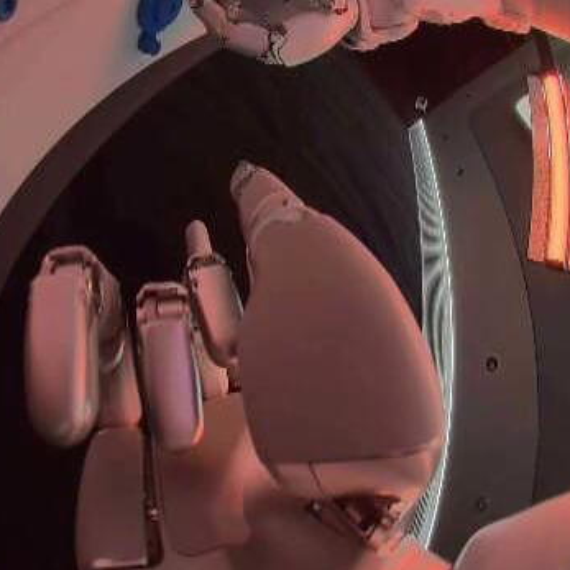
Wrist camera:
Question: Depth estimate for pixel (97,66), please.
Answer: It's roughly 4.4 inches from the lens.

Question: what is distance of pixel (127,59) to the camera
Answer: Pixel (127,59) sits about 5.6 inches away.

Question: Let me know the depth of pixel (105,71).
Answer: It's 5.0 inches away.

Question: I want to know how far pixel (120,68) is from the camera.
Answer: The depth is 5.6 inches.

